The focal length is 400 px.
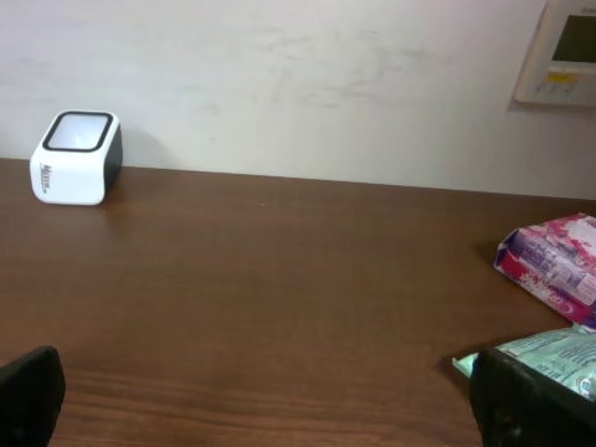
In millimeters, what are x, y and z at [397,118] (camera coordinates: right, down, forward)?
(143, -152, 599)

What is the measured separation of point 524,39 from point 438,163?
0.626 feet

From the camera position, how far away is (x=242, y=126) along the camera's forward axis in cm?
59.1

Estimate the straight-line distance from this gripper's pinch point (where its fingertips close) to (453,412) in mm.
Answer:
251

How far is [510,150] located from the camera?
0.63m

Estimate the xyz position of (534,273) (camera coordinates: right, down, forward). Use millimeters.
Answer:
(234, 50, 422)

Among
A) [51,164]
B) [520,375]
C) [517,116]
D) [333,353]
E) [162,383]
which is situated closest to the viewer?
[520,375]

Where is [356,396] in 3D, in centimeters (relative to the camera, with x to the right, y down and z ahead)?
(4.2, 12.4, 29.4)

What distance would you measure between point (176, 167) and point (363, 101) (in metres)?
0.30

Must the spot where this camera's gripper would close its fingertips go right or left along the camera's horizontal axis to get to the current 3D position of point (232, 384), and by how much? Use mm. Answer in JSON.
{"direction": "left", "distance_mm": 39}

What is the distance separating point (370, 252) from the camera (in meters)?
0.46

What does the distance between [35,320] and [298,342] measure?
0.720ft

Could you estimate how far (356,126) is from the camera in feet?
1.97

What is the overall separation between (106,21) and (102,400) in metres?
0.48

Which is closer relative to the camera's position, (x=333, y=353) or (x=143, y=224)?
(x=333, y=353)

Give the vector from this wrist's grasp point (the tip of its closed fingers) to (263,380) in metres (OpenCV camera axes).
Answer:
(-0.017, 0.081, 0.201)

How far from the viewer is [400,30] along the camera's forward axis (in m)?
0.54

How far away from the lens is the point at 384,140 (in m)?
0.61

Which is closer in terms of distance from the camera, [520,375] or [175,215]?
[520,375]

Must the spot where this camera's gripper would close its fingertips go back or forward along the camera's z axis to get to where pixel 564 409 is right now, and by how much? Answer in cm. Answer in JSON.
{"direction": "back", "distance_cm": 2.4}

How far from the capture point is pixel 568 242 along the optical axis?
416 millimetres

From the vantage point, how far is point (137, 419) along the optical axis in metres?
0.26

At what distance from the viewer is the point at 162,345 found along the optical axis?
31.0cm

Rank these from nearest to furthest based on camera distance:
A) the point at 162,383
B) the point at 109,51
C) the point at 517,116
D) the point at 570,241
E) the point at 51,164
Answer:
the point at 162,383 < the point at 570,241 < the point at 51,164 < the point at 109,51 < the point at 517,116

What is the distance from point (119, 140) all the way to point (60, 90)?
0.12 m

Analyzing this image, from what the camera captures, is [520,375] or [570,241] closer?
[520,375]
